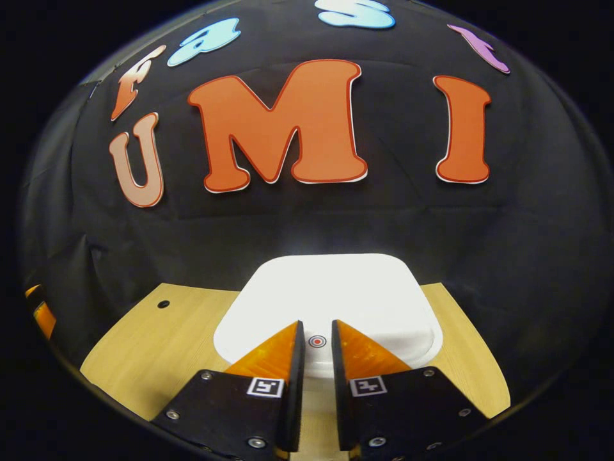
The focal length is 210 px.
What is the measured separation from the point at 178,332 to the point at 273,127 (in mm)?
589

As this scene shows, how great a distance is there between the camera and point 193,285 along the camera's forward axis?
61.7 centimetres

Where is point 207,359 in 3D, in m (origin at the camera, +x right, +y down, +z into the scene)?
(-0.224, 0.318, 0.329)

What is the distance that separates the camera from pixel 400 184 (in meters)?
0.355

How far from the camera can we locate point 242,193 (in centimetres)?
40.0

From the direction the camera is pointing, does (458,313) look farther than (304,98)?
Yes

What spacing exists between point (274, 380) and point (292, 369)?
1.8 centimetres

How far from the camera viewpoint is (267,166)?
1.178ft

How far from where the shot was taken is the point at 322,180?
0.366m

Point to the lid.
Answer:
(351,281)

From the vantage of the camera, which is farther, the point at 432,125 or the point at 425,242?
the point at 425,242

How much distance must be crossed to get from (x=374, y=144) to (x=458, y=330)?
488 mm

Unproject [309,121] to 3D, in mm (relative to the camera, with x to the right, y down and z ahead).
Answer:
(2, -208, 304)

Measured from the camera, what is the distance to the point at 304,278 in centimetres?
23.5

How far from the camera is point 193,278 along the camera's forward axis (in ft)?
1.941

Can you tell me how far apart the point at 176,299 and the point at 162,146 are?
52.9 centimetres

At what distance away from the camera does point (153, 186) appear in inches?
16.24
